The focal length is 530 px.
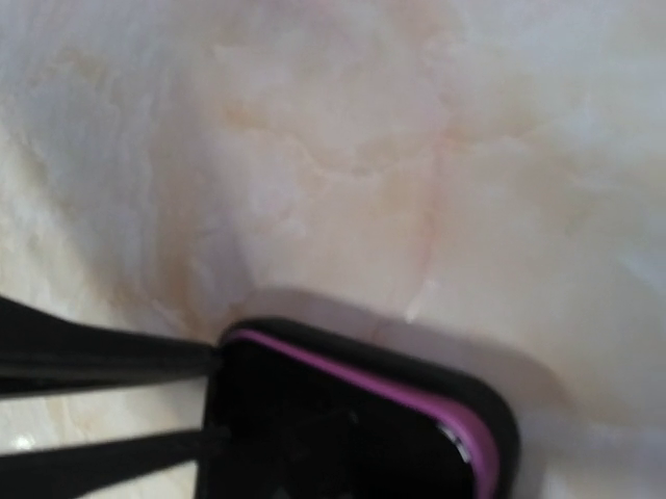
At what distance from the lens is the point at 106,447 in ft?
0.32

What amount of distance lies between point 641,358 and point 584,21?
0.205 feet

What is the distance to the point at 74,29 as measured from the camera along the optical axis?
0.20m

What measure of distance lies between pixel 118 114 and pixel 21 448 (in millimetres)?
162

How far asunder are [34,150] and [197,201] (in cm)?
11.7

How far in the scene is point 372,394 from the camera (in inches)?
3.73

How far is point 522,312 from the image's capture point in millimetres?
96

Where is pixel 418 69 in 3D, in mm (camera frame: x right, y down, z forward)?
(19, -39, 110)

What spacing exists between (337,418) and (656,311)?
61 mm

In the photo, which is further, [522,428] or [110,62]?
[110,62]

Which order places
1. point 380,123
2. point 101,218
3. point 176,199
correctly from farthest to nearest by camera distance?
point 101,218
point 176,199
point 380,123

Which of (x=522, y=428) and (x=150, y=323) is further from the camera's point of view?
(x=150, y=323)

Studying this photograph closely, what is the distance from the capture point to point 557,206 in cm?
9.3

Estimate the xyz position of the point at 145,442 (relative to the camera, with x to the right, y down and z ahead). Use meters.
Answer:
(-0.037, 0.039, 0.102)

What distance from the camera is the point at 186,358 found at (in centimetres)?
11.6

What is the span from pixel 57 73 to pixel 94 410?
140 millimetres

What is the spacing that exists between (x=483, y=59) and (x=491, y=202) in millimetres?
29

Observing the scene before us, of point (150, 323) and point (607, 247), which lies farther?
point (150, 323)

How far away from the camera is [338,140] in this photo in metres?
0.12

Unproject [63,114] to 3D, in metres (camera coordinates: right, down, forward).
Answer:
(-0.108, -0.055, 0.200)

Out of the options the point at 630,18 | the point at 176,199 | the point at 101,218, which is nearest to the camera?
the point at 630,18

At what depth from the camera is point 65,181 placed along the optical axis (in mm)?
196

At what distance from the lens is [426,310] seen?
10.8cm
